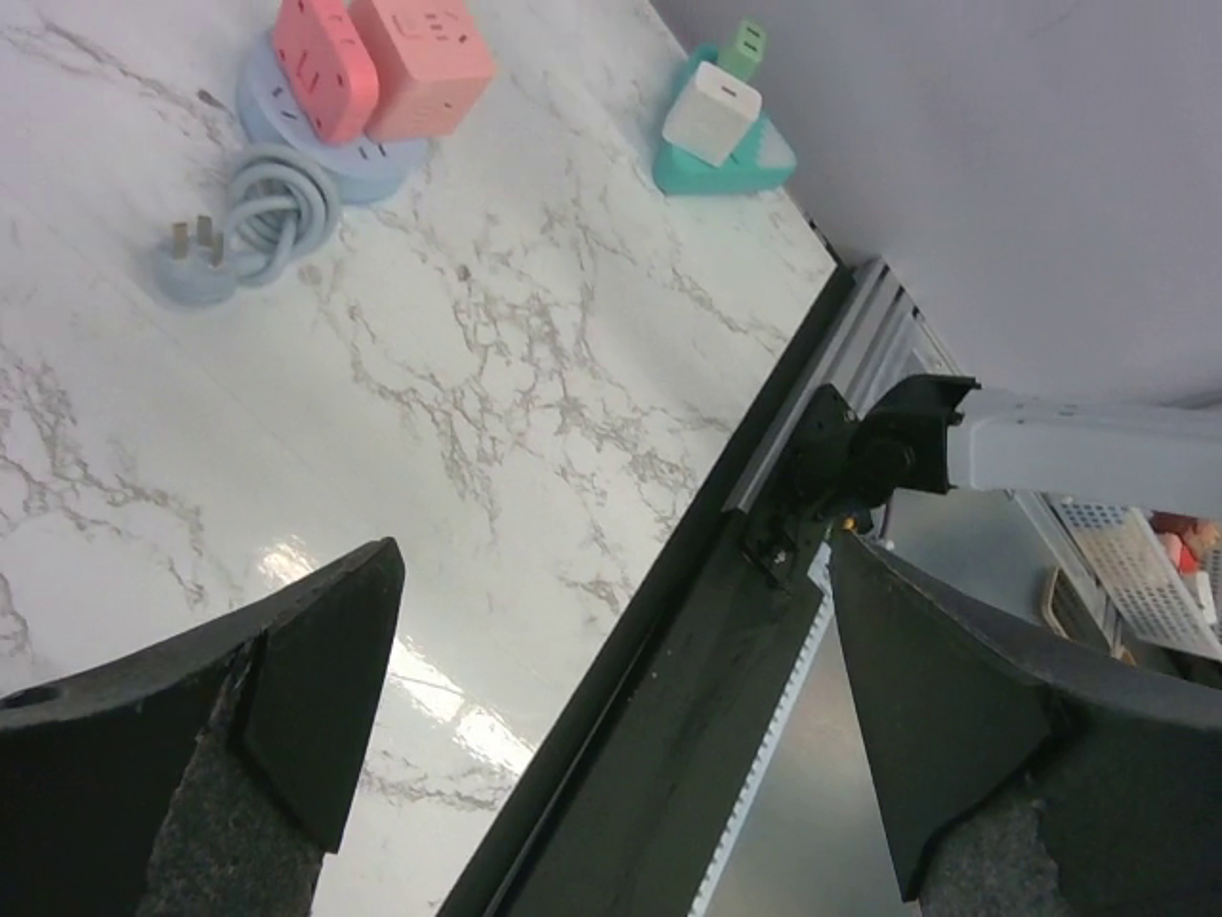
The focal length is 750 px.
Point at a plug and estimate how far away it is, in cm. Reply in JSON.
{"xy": [193, 272], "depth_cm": 35.8}
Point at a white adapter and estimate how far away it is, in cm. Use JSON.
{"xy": [715, 109], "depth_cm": 55.5}
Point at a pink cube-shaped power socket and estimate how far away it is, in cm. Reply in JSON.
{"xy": [329, 67], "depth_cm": 36.8}
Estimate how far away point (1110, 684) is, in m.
0.07
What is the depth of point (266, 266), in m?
0.39
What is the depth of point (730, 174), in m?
0.62
